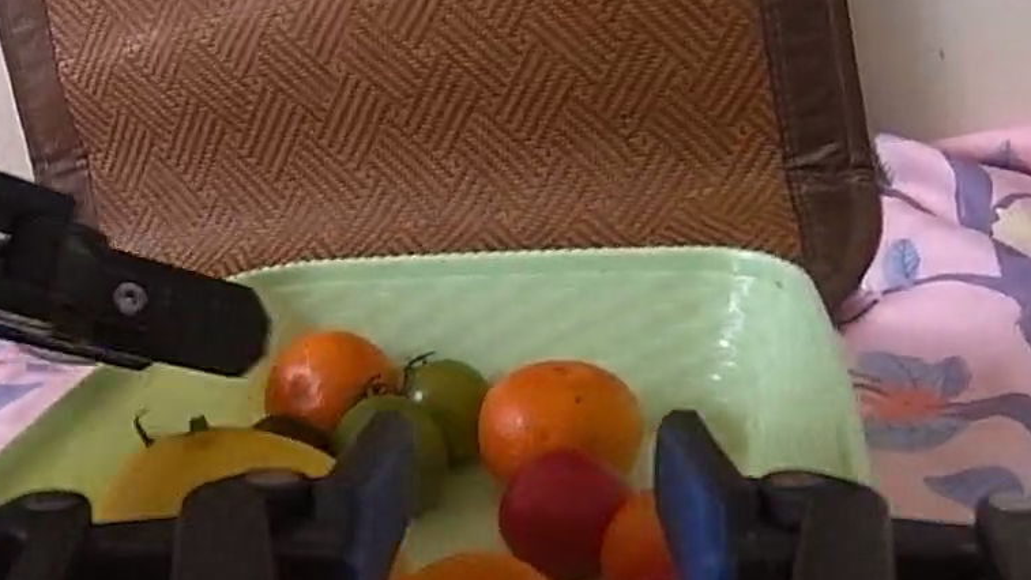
the depth move for the large yellow fruit at pixel (x=179, y=454) to reach the green basket at pixel (x=730, y=338), relative to the camera, is farther
In the camera's frame, moving the green basket at pixel (x=730, y=338) to where the small orange fruit at pixel (x=322, y=375) is takes 11.0 cm to the left, 1.0 cm down and 0.0 cm back.
Which way the large yellow fruit at pixel (x=179, y=454) moves to reach the green basket at pixel (x=730, y=338), left or right in the image: right.
